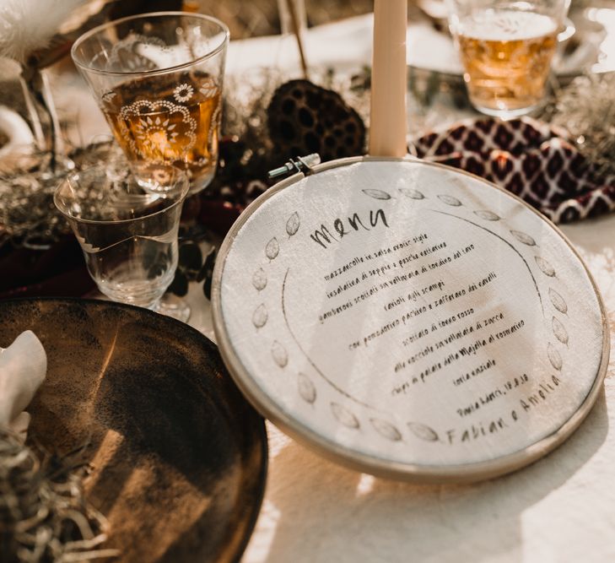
the metal hoop tightening screw, width
[cm] Number only.
=> 0.8
Quick question, how long is the drinking glass with amber liquid near (159, 89), in cm? Number only.
=> 11.8
Tell me if the drinking glass with amber liquid near (159, 89) would slide into a 20 cm opening without touching the sides.
=> yep
I'd like to know the width of the handwritten menu on linen. [cm] Number only.
=> 20.1
Is the embroidery hoop's width bigger than 37 cm?
=> nope
How far are the embroidery hoop near (380, 460) and the empty stemmed glass near (128, 230) from each other, in cm? Number only.
=> 20.1
the empty stemmed glass near (128, 230) broader than 10 cm
=> nope
